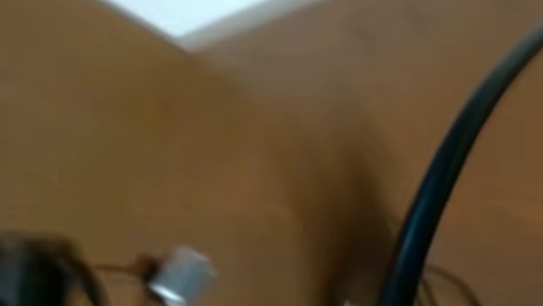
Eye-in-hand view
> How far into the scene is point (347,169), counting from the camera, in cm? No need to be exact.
approx. 64 cm
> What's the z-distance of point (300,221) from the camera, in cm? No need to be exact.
approx. 67 cm
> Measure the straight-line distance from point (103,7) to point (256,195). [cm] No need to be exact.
approx. 51 cm
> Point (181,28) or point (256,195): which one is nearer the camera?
point (256,195)
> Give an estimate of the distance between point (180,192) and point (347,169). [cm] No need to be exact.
approx. 39 cm
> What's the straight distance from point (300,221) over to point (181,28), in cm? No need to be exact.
approx. 54 cm
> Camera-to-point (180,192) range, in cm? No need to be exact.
approx. 95 cm
